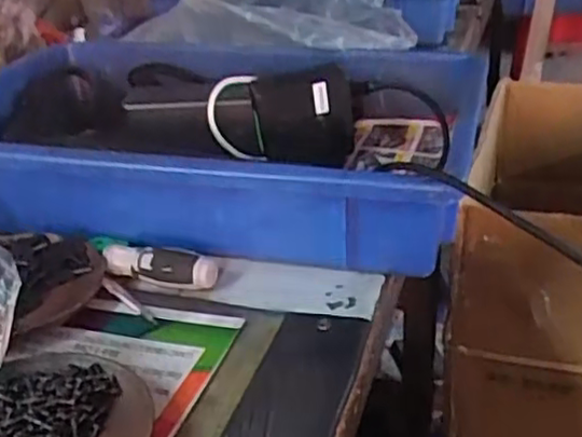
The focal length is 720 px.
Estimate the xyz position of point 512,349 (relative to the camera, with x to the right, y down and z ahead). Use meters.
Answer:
(0.213, 0.126, 0.681)

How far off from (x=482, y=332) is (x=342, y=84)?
0.284m

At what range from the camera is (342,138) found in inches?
24.21

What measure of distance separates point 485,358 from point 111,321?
405mm

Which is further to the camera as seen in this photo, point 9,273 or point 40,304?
point 40,304

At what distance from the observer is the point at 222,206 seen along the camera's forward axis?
469 millimetres

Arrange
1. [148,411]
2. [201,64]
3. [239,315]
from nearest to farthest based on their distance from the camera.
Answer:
[148,411] → [239,315] → [201,64]

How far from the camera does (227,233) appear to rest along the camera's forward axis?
1.600 feet

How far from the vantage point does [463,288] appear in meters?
0.675

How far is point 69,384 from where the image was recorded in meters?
0.344

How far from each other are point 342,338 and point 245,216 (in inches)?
4.57

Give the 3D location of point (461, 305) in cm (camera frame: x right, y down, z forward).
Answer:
(16.5, 8.4, 68.4)

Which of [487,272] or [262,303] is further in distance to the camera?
[487,272]

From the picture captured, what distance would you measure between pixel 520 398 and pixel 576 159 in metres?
0.423

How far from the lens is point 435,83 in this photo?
69.8cm

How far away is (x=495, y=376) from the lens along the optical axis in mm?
705

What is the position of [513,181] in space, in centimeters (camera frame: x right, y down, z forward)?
(31.8, -5.2, 101.8)

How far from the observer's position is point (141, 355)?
1.333 ft

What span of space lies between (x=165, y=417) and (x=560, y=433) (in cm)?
50.7

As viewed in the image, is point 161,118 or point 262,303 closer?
point 262,303

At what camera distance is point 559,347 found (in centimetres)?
66.8

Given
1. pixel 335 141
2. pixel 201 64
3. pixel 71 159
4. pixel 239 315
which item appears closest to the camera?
pixel 239 315

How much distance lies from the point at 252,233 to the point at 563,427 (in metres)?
0.428
